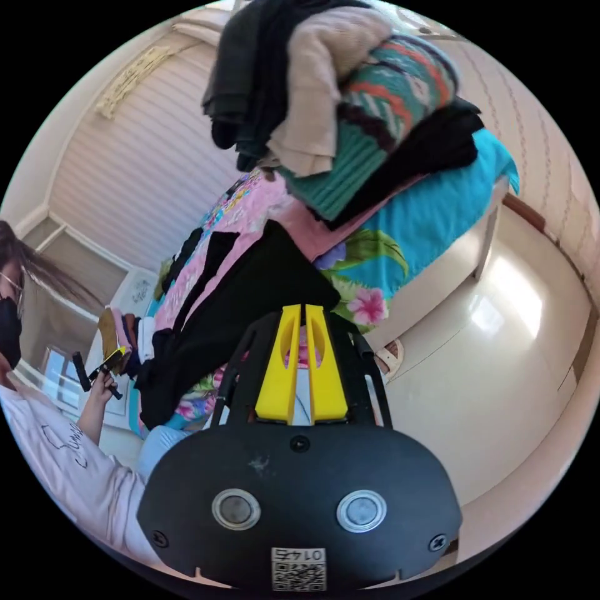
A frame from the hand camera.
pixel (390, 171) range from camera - 19 cm
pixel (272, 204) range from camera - 44 cm
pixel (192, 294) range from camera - 52 cm
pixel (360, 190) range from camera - 20 cm
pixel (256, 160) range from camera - 20 cm
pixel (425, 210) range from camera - 20 cm
